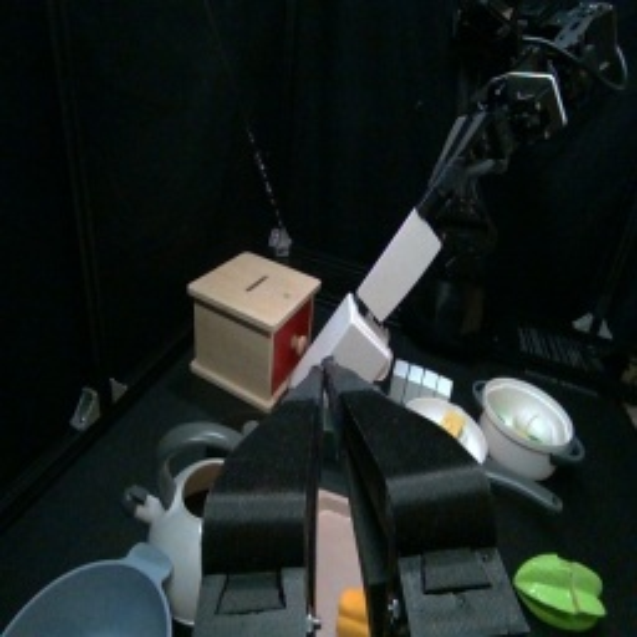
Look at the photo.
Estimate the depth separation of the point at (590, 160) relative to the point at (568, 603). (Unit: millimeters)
around 424 millimetres
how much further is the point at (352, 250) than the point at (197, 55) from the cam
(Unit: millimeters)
around 436 millimetres
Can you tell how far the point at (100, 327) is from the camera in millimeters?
around 478 millimetres
